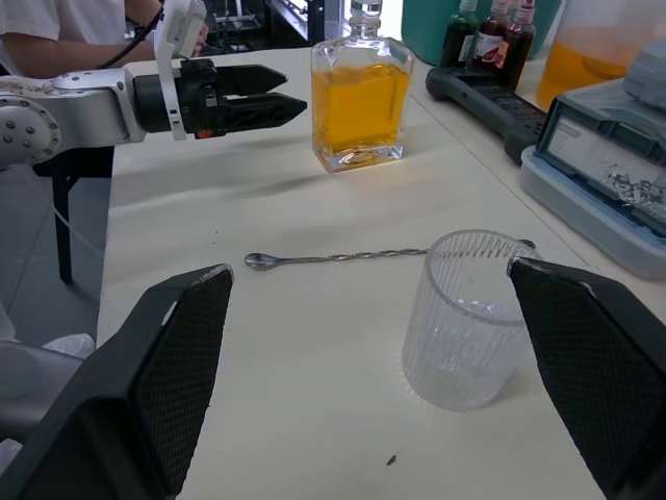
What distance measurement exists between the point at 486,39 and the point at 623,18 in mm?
158

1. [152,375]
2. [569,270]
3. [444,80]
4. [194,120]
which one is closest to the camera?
[152,375]

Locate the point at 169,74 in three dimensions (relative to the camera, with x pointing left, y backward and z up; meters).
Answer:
(0.131, -0.325, 0.136)

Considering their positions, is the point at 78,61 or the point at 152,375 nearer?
the point at 152,375

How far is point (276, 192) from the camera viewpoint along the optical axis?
0.406m

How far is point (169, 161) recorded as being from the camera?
43.2 centimetres

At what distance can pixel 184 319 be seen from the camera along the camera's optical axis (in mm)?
72

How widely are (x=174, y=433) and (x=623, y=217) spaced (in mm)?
393

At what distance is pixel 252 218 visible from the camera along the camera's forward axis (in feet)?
1.235

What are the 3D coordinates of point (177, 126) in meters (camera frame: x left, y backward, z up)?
(0.133, -0.348, 0.101)

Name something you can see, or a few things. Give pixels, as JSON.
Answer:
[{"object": "glass", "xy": [468, 318]}]

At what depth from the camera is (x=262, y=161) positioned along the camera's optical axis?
443 millimetres

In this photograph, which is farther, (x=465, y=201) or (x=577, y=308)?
(x=465, y=201)

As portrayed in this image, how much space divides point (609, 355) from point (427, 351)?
0.564ft

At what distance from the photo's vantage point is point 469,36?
0.556 m

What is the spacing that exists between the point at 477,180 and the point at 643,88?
159 millimetres

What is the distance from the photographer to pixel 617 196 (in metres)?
0.348

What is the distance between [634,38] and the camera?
0.442 metres
